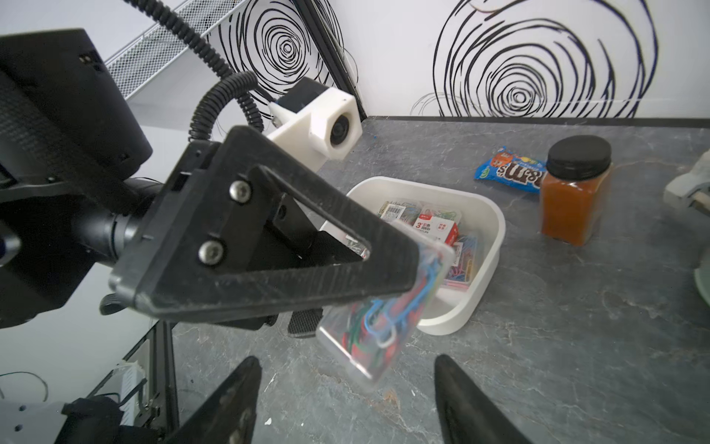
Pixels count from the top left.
**Question:** Alignment to the amber jar seen at (x=575, y=196), two components please: lateral and vertical. I need it in centimeters. Format: JSON Count right and down as positive.
**Answer:** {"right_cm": 20.6, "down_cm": -0.6}

**Question:** Left/right offset of the white storage box seen at (x=496, y=231) with respect to the end effector in centimeters? Format: JSON Positive means right.
**Answer:** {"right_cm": 16.2}

**Question:** What side-to-side motion aligns the claw with the blue candy packet seen at (x=511, y=173) in centimeters? Format: JSON Positive means right.
**Answer:** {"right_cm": 22.4}

**Question:** Quick check: fingertips to the white storage box seen at (x=496, y=231), along the approach axis, how far in centimeters? Format: JSON
**Answer:** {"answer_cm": 18.0}

